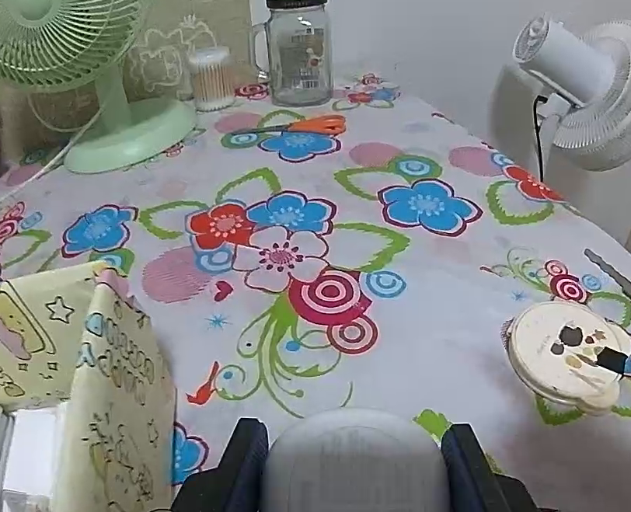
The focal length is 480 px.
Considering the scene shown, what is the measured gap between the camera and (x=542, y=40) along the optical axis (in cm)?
62.0

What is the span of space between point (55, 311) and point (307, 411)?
13.9cm

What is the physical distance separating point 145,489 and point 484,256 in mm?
268

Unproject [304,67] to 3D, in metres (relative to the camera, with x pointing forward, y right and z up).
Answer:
(0.545, -0.016, 0.228)

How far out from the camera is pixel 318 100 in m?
0.575

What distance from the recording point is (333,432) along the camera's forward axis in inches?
4.07

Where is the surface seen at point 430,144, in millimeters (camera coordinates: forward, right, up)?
(473, 116, 116)

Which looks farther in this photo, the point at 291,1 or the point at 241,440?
the point at 291,1

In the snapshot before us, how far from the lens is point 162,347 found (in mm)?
286

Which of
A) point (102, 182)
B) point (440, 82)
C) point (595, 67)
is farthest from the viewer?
point (440, 82)

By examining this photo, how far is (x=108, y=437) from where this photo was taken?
0.482ft

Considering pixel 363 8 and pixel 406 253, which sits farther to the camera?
pixel 363 8

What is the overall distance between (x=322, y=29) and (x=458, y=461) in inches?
21.25

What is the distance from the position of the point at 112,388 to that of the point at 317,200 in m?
0.267

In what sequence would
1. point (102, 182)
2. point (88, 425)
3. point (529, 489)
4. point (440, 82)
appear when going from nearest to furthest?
point (88, 425) < point (529, 489) < point (102, 182) < point (440, 82)

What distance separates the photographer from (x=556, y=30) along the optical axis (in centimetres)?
61.1

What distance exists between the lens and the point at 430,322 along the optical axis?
0.930 feet

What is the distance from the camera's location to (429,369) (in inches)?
10.11

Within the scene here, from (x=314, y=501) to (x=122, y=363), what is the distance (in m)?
0.119

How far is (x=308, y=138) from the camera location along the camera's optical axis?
50.0 cm

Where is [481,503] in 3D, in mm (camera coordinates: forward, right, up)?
(76, 30, -45)

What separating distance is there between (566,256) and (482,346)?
0.120 meters

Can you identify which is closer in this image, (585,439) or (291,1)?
(585,439)
